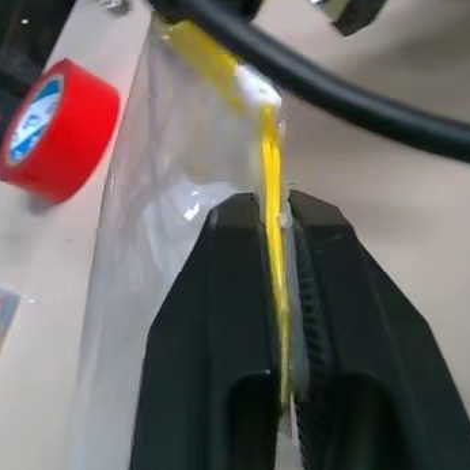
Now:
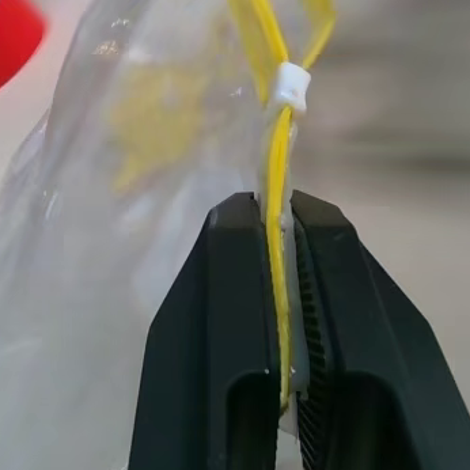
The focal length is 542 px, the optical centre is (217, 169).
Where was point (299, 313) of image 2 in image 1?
on the gripper
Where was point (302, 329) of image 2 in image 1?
on the gripper
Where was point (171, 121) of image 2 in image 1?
hidden
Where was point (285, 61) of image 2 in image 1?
moved
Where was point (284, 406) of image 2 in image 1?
on the gripper
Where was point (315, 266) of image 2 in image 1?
on the gripper
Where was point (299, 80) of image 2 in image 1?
moved
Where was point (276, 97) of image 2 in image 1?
moved
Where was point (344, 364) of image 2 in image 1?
on the gripper
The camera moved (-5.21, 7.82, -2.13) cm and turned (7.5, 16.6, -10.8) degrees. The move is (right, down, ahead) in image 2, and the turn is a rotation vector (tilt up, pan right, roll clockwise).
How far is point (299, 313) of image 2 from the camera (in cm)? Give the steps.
Match in image 1: it moves with the camera, so can't triangulate
Depth by eye ≈ 7.1 cm
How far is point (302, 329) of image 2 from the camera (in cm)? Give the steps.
Match in image 1: it moves with the camera, so can't triangulate
Depth by eye ≈ 6.9 cm
